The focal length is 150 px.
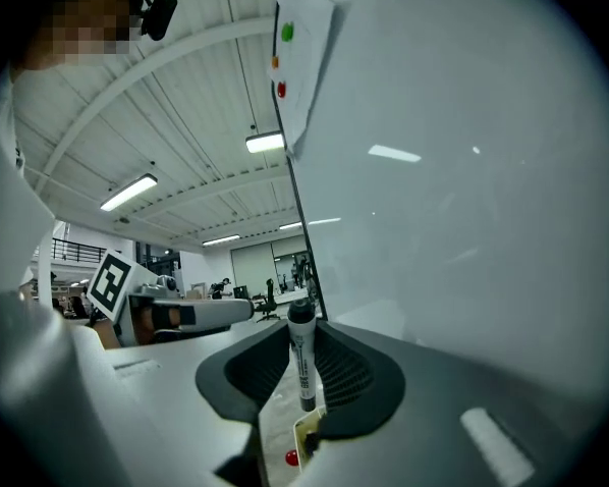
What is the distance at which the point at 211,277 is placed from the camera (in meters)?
3.839

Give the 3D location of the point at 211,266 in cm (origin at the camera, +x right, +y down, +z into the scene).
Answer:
(-258.4, 62.5, 388.1)

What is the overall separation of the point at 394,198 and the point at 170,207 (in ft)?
10.446

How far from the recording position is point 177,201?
215.7cm

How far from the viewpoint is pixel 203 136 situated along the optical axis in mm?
1383

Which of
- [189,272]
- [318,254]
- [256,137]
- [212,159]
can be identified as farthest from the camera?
[189,272]

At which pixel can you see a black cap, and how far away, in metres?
(302, 311), 0.091 metres

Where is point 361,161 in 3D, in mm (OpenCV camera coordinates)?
(32, -46, 78)

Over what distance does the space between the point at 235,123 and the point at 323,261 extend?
1973 mm

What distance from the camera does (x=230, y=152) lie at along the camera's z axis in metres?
1.777

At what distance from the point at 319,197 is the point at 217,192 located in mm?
2622

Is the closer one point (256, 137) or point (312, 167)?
point (312, 167)

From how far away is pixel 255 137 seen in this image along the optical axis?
135.0 centimetres

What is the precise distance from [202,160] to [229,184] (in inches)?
22.93

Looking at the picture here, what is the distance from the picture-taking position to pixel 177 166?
5.410 ft

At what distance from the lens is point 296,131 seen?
18.5 cm

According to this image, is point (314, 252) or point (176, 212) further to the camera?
point (176, 212)

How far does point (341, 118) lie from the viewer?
8.3 centimetres
